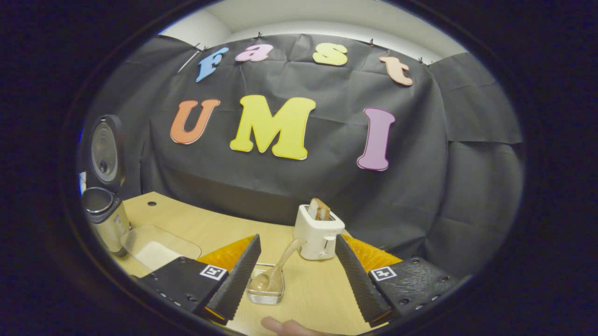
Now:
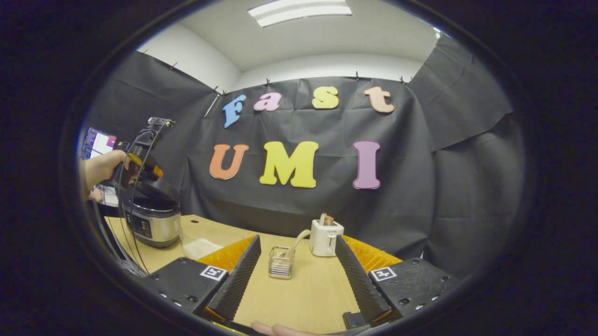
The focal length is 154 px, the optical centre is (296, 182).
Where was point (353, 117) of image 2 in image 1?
[364, 80]
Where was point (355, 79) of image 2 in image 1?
[368, 45]
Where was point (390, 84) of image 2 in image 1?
[408, 60]
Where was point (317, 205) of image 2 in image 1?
[307, 184]
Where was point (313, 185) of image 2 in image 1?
[303, 156]
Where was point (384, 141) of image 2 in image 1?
[399, 115]
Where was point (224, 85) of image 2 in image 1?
[207, 43]
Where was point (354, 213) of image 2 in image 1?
[351, 195]
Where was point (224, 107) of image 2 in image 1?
[201, 61]
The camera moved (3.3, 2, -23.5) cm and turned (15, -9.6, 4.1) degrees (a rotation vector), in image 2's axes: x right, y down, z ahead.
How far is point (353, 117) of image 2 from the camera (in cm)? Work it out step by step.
Same point in image 1: (364, 80)
Lens distortion: too large to triangulate
Estimated depth ≈ 84.7 cm
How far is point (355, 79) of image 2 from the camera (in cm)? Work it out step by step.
Same point in image 1: (368, 45)
Lens distortion: too large to triangulate
Estimated depth ≈ 90.5 cm
